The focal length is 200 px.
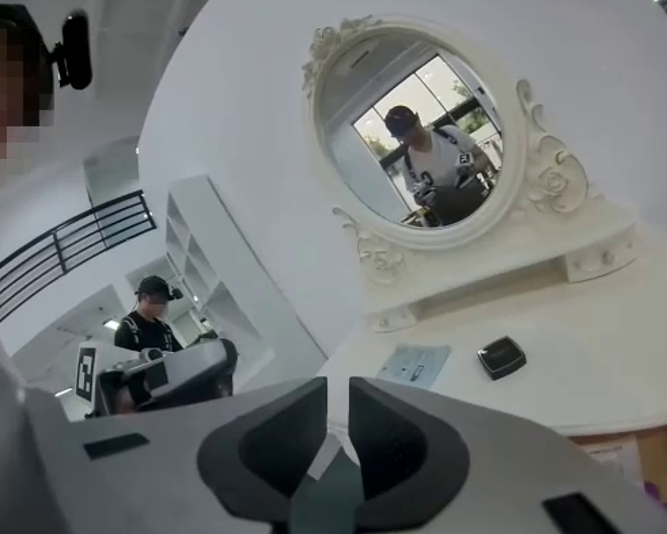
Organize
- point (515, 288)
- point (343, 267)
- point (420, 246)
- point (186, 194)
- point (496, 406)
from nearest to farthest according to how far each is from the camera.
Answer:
point (496, 406) < point (515, 288) < point (420, 246) < point (343, 267) < point (186, 194)

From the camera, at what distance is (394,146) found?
1.673 ft

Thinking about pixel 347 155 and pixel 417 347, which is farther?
pixel 347 155

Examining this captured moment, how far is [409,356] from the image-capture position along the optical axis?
43.9cm

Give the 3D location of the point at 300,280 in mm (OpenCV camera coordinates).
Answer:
(-165, 69, 1028)

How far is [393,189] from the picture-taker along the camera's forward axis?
0.566m

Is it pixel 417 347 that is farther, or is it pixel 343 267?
pixel 343 267

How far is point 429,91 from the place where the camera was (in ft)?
1.280

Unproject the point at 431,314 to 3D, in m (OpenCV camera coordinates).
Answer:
(0.281, 0.136, 0.548)

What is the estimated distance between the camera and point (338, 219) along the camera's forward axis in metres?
0.707

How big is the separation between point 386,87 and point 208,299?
1.535m

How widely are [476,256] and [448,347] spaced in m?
0.254

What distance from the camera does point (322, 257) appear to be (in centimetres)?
86.4

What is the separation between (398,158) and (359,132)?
143 millimetres

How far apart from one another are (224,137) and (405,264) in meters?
1.050

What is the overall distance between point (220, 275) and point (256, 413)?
1.097 metres

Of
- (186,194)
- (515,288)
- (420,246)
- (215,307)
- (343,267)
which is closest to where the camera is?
(515,288)

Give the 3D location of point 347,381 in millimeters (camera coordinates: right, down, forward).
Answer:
(35, 300, 497)

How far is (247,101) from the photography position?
0.702 metres

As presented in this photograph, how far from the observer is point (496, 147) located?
1.185 feet

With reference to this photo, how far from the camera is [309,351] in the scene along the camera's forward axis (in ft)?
3.855

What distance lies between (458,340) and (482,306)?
122 millimetres

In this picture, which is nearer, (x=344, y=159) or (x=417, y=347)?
(x=417, y=347)
